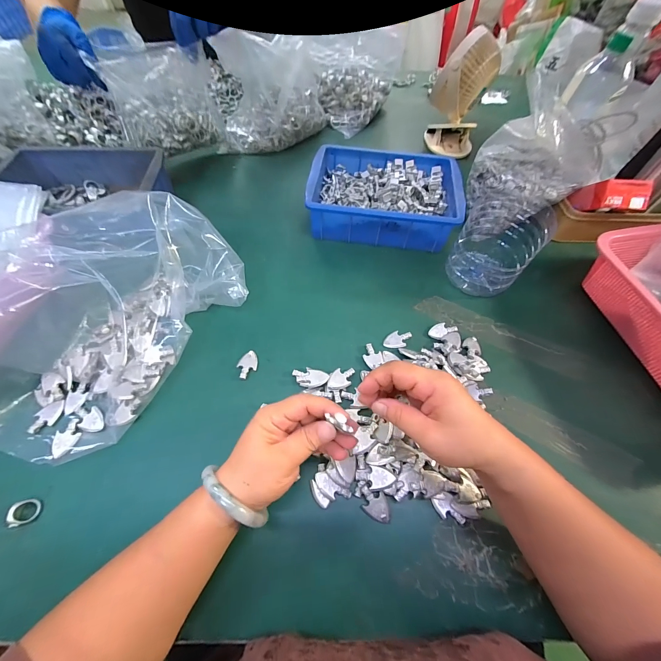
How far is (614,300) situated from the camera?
15.42 inches

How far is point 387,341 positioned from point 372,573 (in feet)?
0.816

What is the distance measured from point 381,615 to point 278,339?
0.988 ft

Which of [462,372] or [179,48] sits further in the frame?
[179,48]

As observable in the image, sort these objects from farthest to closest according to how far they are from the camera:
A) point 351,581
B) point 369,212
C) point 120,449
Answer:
point 369,212, point 120,449, point 351,581

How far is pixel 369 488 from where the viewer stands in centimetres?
29.2

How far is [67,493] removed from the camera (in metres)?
0.291

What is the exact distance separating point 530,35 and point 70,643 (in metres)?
2.514

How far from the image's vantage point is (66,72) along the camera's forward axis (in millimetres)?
444

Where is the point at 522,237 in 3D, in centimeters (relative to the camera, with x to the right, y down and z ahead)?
(27.6, -13.4, 41.3)

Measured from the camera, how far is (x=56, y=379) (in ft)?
1.126

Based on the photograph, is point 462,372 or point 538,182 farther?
point 538,182

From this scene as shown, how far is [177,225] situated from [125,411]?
0.256m

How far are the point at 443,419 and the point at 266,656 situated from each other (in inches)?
7.87

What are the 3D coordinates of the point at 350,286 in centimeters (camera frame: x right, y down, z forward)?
(3.0, -6.7, 44.3)

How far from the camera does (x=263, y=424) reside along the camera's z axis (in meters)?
0.239

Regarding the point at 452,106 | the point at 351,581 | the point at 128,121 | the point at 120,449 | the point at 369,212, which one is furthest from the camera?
the point at 452,106

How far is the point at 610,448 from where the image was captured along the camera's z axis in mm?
332

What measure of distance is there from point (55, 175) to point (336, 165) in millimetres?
510

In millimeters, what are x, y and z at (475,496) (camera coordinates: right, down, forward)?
(147, 168, 290)

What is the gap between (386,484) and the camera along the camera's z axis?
0.289m

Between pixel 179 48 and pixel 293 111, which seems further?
pixel 293 111

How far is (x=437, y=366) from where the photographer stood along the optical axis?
0.359m
